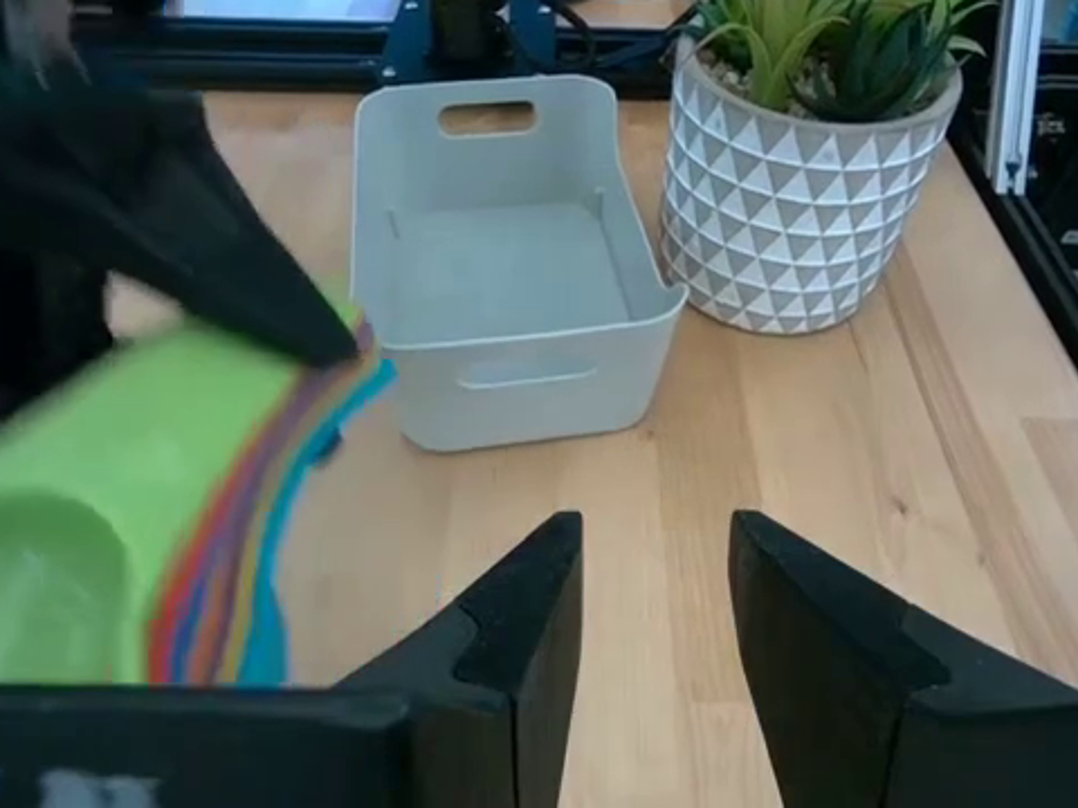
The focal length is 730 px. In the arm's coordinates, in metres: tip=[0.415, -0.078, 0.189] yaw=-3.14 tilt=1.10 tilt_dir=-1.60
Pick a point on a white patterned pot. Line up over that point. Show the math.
White patterned pot: at (805, 191)
Where the gripper would land: below the image
Offset right in the image ≈ 0.090 m
Offset up in the image ≈ 0.232 m
Image right, in the arm's axes = (cos(yaw), sin(yaw)) = (cos(-3.14), sin(-3.14)) = (-1.000, -0.002)
Image up, in the arm's axes = (-sin(yaw), cos(yaw)) = (0.002, -1.000)
Move = offset right * image right + offset up * image up = 0.090 * (-1.000, -0.002) + 0.232 * (0.002, -1.000) = (-0.090, -0.232) m
New position = tip + move = (0.415, -0.078) + (-0.090, -0.232) = (0.325, -0.310) m
Distance to move = sqrt((-0.090)^2 + (-0.232)^2) = 0.249 m
Lined up already (within 0.02 m)? 0.249 >= 0.02, so no
